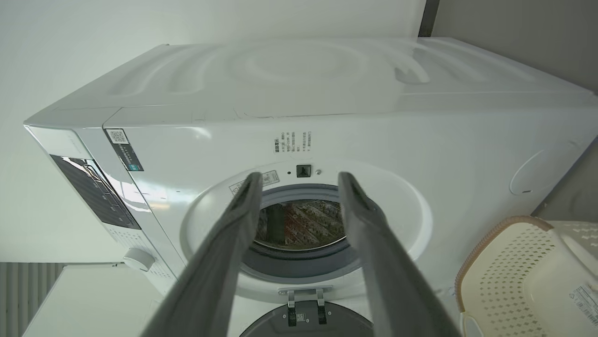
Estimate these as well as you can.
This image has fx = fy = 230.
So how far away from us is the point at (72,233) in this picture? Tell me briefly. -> Close to 1304 millimetres.
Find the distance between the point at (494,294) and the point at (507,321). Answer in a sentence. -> That's roughly 54 millimetres.
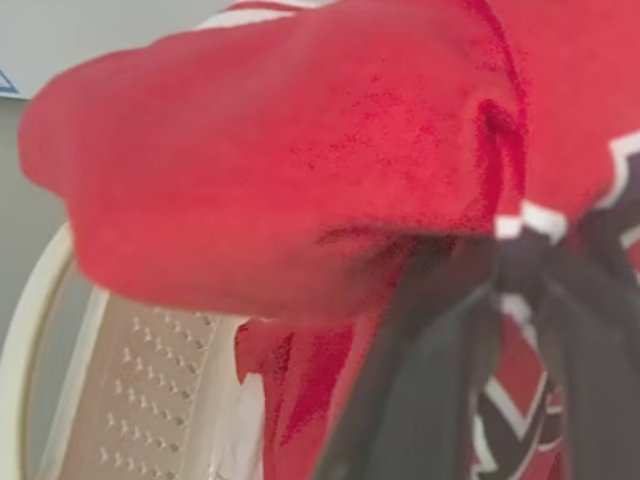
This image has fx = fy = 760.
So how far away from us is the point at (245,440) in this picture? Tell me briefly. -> Close to 418 millimetres.
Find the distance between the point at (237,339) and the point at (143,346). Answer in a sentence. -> That's roughly 68 millimetres.
